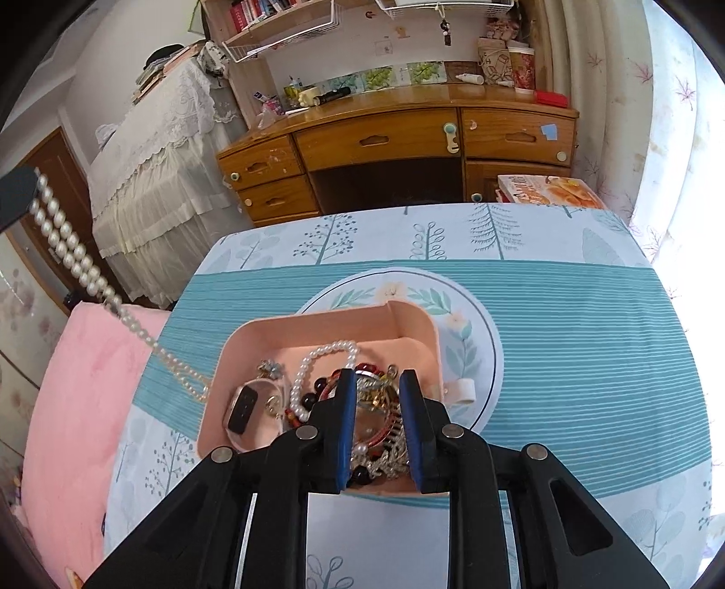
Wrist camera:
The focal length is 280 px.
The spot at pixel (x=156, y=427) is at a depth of 227 millimeters.
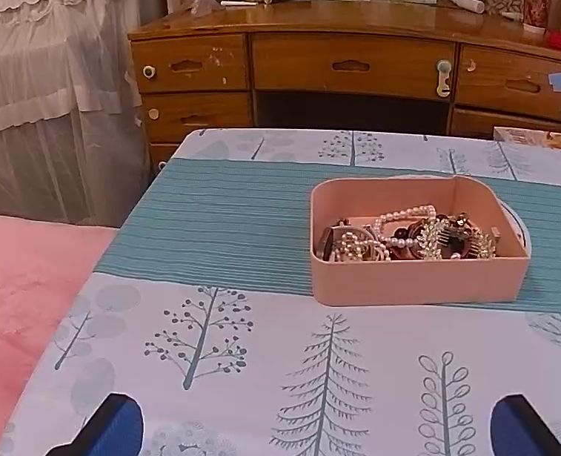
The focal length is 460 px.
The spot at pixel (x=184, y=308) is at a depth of 374 millimeters.
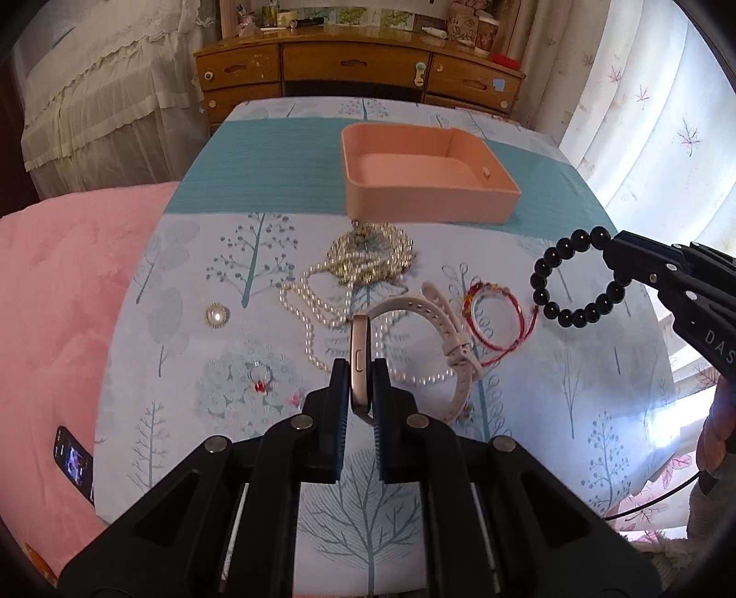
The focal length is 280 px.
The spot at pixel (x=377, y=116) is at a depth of 401 millimeters.
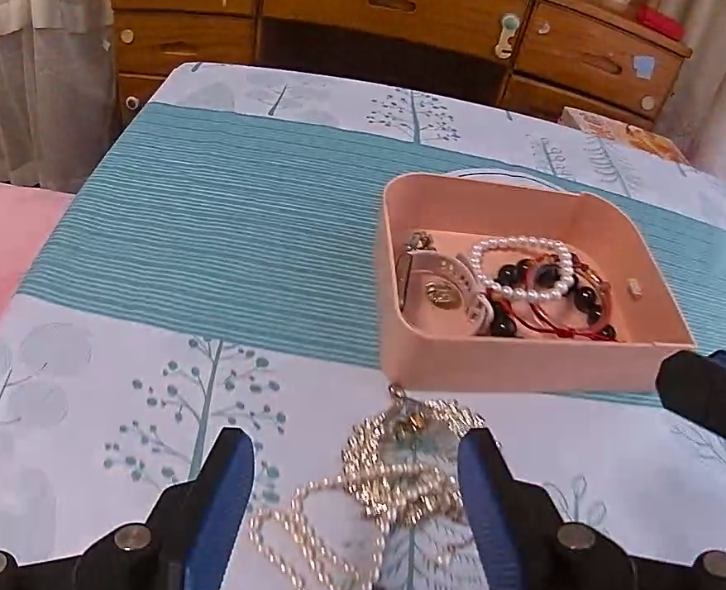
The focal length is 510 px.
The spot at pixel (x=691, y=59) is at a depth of 855 millimeters.
